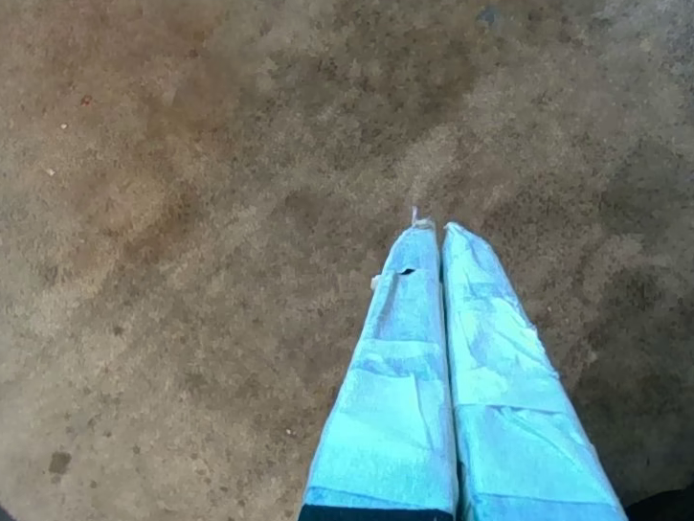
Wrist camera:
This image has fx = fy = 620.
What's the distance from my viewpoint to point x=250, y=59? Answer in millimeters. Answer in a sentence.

The camera depth at point x=250, y=59 is 568 millimetres.

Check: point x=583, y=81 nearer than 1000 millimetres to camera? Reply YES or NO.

YES

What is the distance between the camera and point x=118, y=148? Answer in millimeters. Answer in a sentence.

The camera is separated from point x=118, y=148 by 579 millimetres.

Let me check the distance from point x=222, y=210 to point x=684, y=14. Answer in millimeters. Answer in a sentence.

Point x=222, y=210 and point x=684, y=14 are 445 millimetres apart.

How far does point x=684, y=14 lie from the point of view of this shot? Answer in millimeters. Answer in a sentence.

The depth of point x=684, y=14 is 537 millimetres.

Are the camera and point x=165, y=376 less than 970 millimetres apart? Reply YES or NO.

YES

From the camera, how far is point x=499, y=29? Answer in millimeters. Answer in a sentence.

From the lens, point x=499, y=29 is about 550 millimetres away.

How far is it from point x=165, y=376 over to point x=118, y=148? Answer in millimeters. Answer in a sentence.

Point x=165, y=376 and point x=118, y=148 are 212 millimetres apart.

